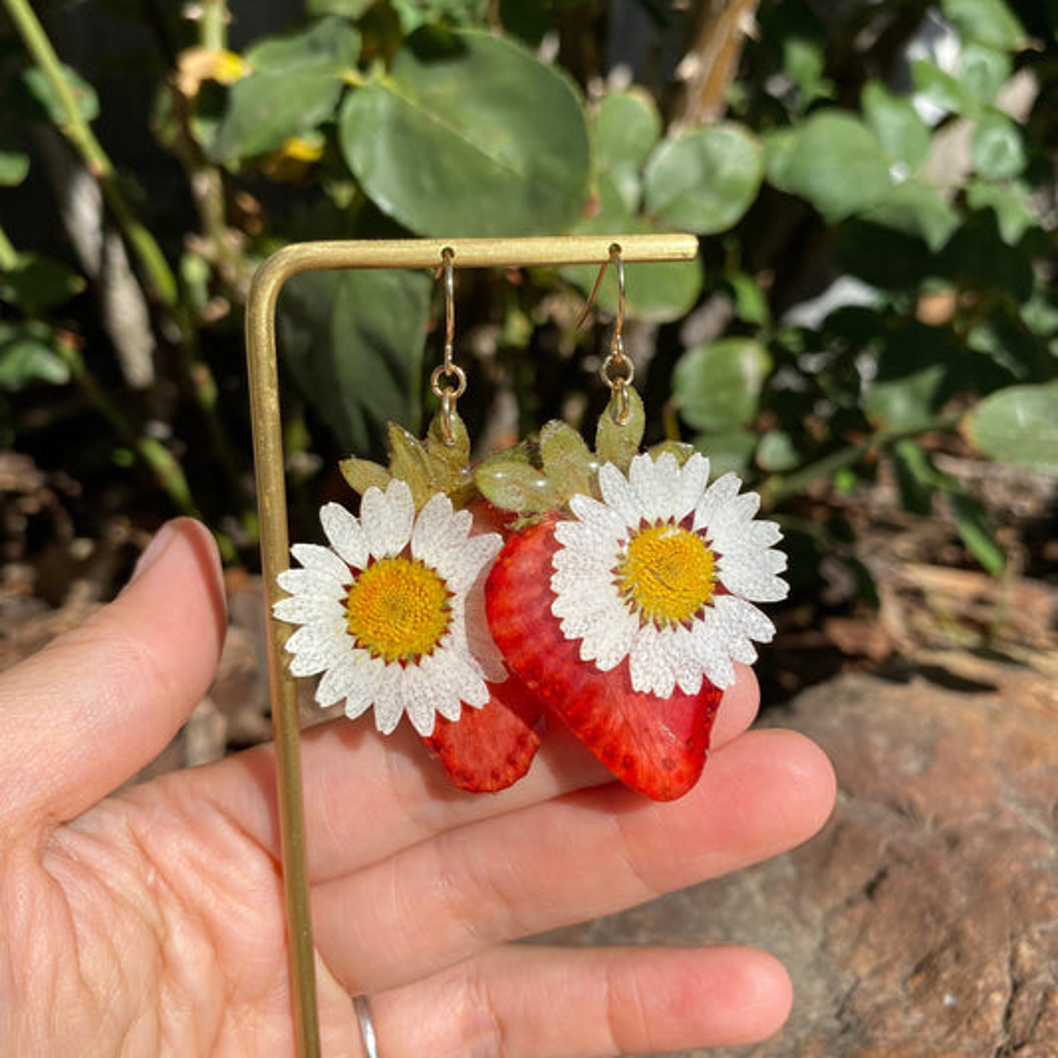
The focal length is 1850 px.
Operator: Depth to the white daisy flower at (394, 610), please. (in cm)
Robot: 25.6 centimetres
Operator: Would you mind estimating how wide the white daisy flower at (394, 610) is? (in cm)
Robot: 3.4 centimetres
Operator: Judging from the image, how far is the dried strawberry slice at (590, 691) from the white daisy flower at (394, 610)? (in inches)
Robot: 1.2 inches
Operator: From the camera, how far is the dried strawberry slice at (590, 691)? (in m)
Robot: 0.256 metres
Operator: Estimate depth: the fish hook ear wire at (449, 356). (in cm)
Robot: 24.6 centimetres
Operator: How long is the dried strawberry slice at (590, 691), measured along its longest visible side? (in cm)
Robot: 4.1 centimetres
